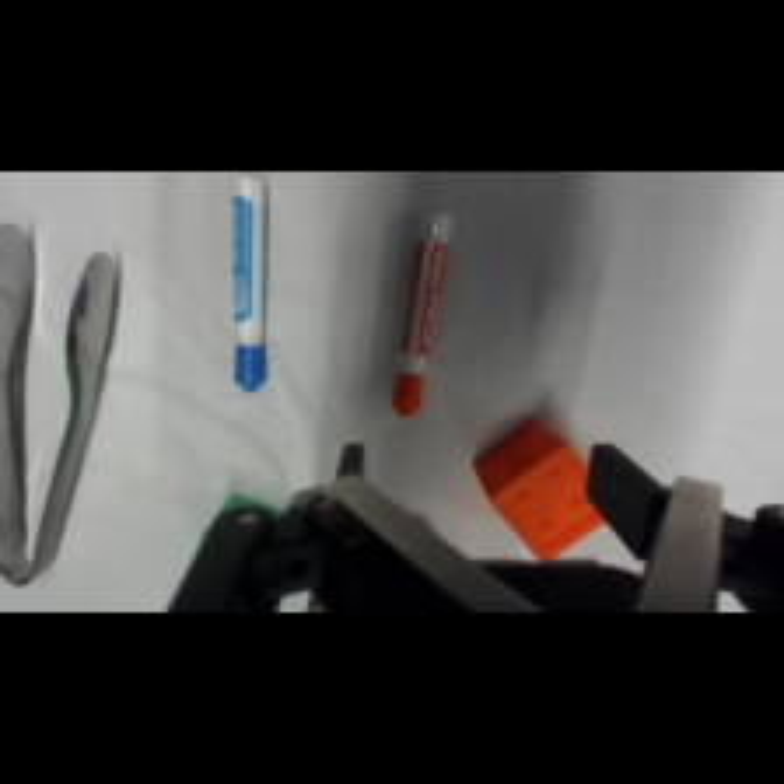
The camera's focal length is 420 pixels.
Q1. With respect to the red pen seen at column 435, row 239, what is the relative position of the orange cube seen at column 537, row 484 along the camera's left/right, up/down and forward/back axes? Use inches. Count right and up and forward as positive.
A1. (2.3, -5.7, 0.0)

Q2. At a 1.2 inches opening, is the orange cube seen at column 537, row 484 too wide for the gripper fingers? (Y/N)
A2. Y.

